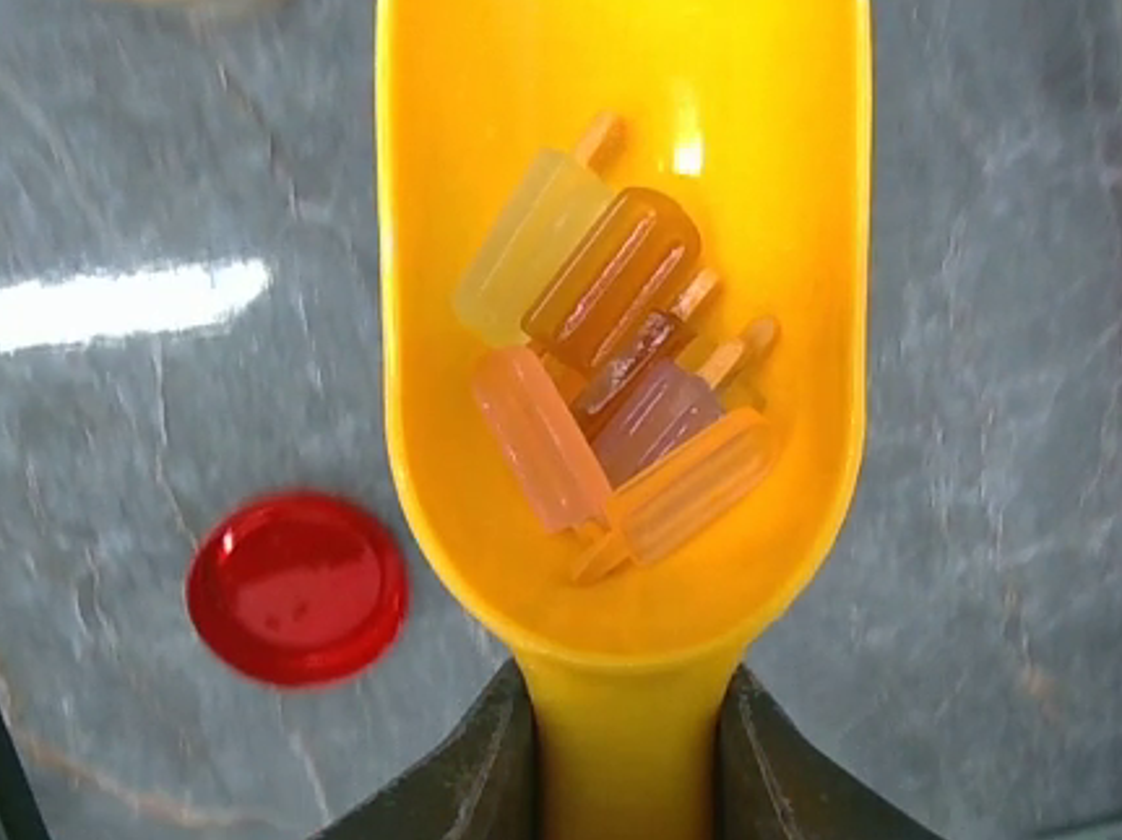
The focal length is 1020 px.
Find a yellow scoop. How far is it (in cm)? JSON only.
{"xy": [626, 71], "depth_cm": 13.6}
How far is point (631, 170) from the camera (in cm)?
14.0
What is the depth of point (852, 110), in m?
0.12
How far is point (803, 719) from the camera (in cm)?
39.2
